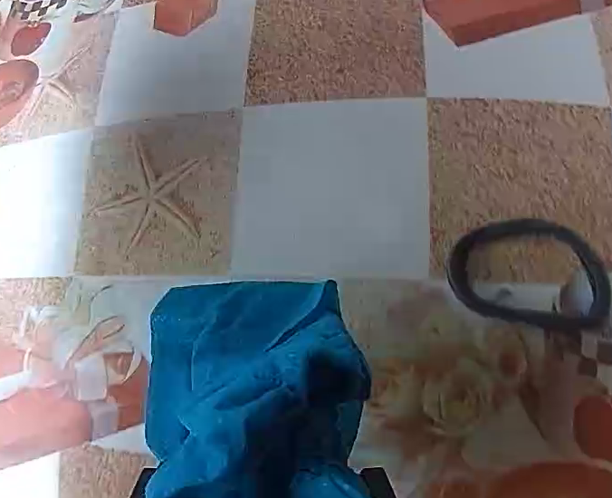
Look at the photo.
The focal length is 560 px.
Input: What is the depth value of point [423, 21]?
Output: Roughly 19.6 cm
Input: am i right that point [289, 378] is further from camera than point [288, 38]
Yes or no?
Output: No
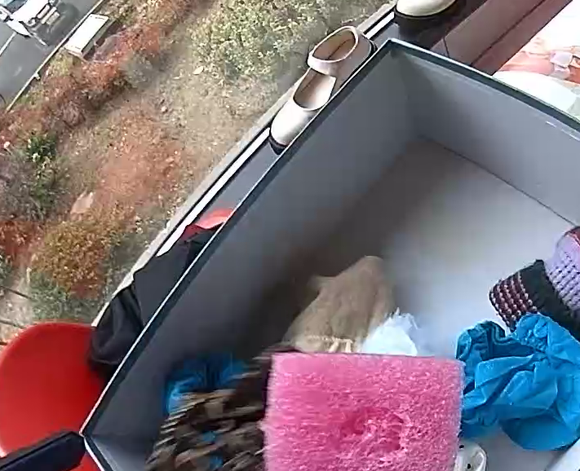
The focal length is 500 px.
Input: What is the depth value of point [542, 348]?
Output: Roughly 21.7 cm
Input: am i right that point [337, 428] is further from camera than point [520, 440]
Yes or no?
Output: No
